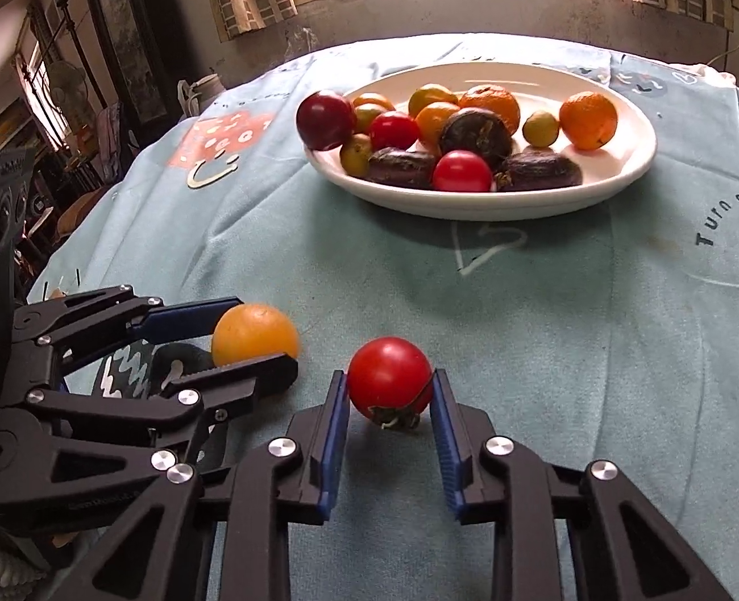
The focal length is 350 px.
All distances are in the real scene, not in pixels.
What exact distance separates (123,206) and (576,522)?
0.430 m

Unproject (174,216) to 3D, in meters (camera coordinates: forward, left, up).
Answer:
(0.277, 0.178, 0.075)

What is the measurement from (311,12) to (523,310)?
4.209 feet

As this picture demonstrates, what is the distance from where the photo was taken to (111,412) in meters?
0.082

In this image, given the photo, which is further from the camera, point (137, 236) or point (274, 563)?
point (137, 236)

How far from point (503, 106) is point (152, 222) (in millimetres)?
306

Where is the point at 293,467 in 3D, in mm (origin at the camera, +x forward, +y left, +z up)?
(76, 19, -40)

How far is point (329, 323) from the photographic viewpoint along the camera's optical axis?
6.44 inches

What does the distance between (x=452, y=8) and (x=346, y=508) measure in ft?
3.761

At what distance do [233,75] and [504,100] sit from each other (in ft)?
4.880

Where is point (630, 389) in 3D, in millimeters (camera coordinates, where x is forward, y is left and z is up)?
(104, -100, -35)

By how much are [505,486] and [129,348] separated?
0.224 meters

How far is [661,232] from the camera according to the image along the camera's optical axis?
0.139 meters

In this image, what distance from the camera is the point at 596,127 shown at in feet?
0.566

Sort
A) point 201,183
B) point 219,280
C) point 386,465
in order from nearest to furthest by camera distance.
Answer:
point 386,465 → point 219,280 → point 201,183

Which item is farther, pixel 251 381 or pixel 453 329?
pixel 453 329

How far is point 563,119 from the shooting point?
187 millimetres

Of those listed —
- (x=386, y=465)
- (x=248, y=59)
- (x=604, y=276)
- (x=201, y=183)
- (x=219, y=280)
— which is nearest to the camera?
(x=386, y=465)

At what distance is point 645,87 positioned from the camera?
22.5 centimetres

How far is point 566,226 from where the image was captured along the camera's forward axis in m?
0.161

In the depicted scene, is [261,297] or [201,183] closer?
[261,297]

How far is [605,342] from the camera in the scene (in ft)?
0.390

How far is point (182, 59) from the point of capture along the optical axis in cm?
114.0
